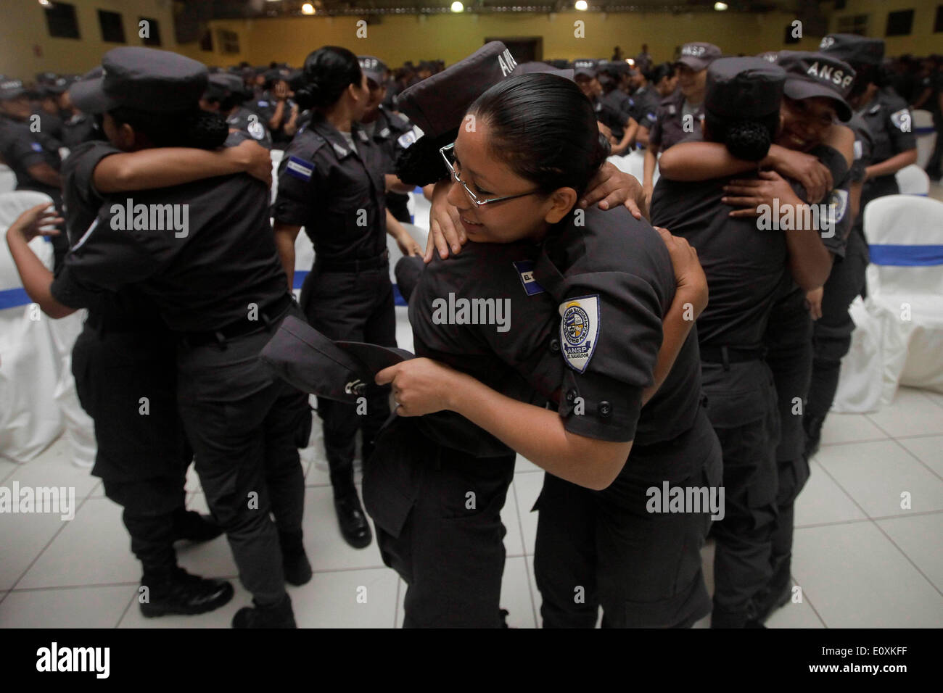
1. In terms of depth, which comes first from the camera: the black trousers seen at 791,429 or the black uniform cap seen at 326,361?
The black uniform cap, I think.
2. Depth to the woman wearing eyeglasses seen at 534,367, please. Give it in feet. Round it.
It's about 4 ft away.
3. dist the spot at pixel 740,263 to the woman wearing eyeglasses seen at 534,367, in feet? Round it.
Approximately 2 ft.
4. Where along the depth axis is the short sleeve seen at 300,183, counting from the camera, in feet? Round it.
Estimated at 7 ft.
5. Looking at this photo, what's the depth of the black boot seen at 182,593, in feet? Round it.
7 ft.
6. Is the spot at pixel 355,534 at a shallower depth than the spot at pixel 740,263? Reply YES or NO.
NO
